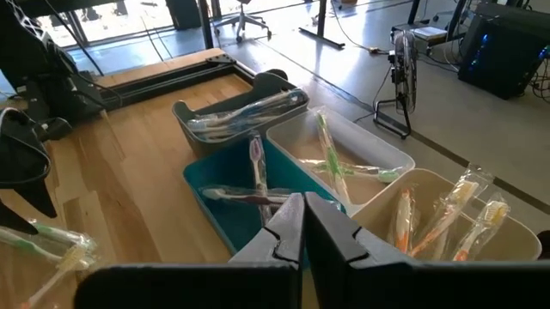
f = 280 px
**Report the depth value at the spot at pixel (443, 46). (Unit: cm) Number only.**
298.6

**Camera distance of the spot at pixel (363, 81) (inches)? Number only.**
98.7

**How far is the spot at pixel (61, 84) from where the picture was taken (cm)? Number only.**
51.4

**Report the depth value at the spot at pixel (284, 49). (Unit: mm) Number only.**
3075

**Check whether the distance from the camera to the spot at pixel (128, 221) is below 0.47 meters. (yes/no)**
yes

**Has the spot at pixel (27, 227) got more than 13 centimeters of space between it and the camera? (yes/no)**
yes

